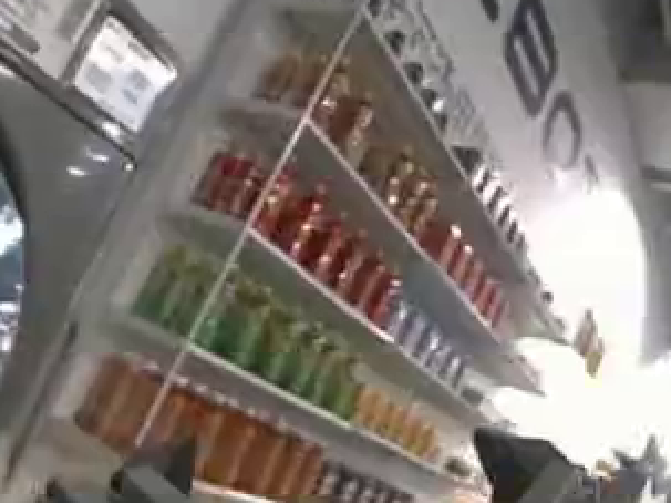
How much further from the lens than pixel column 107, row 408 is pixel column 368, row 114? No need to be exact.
0.3 m
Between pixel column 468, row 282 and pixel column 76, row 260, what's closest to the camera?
pixel column 76, row 260
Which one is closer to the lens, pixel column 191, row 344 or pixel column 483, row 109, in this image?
pixel column 191, row 344
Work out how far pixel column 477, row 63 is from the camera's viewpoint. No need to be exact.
3.3 m
